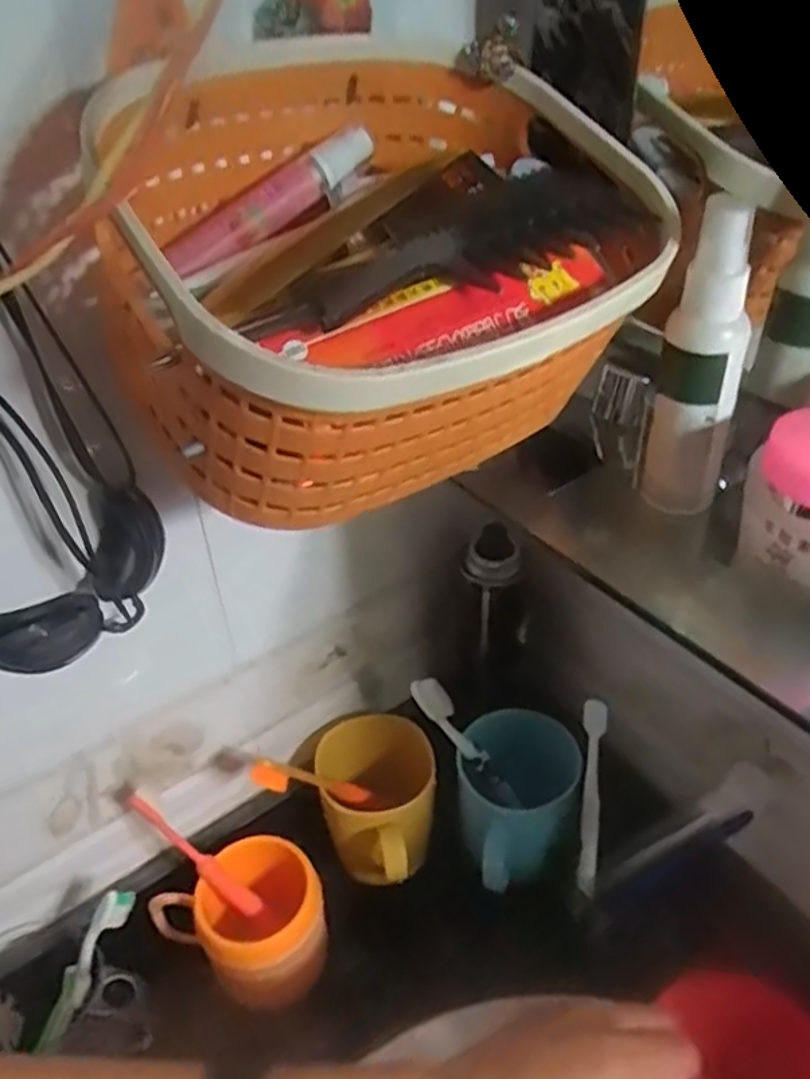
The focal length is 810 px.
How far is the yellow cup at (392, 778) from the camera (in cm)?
58.0
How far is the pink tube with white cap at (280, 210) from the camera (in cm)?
34.9
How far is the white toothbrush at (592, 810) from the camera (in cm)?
52.5
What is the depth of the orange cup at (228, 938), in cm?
52.5
